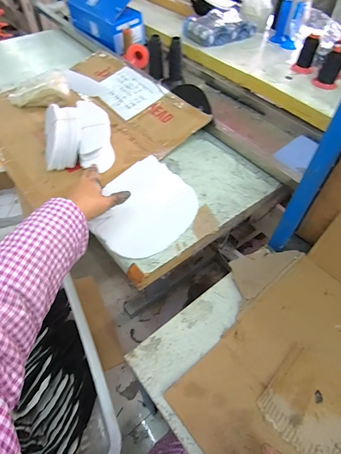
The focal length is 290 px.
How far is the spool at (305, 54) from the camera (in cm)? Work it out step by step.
Opposite edges: (319, 35), (299, 74)
Physical size ~ 12.4 cm
Size in pixels = sqrt((319 - 299)**2 + (74 - 35)**2) = 44 px
Distance = focal length * physical size / size in pixels = 290 * 12.4 / 44 = 81.7 cm
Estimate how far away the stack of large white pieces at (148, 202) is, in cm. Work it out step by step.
Opposite edges: (178, 175), (108, 248)
Physical size ~ 20.9 cm
Size in pixels = sqrt((178 - 108)**2 + (248 - 175)**2) = 101 px
Distance = focal length * physical size / size in pixels = 290 * 20.9 / 101 = 60.0 cm
